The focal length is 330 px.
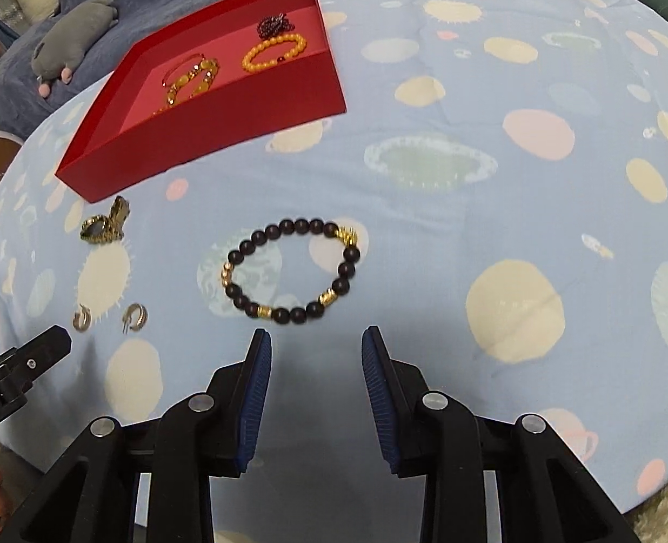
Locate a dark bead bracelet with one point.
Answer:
[291,268]

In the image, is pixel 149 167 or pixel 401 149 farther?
pixel 149 167

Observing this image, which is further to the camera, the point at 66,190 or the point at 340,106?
the point at 66,190

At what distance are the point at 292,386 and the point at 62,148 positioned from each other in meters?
0.468

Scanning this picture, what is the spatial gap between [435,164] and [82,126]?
1.014 feet

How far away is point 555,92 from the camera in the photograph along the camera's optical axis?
173 millimetres

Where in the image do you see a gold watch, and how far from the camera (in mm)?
(104,223), 208 mm

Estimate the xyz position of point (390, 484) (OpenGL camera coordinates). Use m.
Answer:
(0.023, -0.085, -0.113)

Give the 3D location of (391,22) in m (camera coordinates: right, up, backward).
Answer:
(0.059, 0.236, -0.252)

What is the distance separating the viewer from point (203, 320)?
16.4 centimetres

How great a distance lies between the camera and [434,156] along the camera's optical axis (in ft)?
0.565

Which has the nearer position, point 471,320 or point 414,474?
point 414,474

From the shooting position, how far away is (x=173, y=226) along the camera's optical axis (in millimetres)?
198

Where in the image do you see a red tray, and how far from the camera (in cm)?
[227,120], 19.5 cm

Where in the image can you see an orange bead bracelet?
[273,48]

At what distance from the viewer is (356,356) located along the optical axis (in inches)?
5.49

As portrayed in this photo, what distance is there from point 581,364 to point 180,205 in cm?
24.4

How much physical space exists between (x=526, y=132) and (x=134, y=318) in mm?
262

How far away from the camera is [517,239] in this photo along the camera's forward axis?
142 millimetres

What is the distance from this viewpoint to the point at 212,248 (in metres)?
0.183

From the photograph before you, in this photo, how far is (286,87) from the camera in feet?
0.586
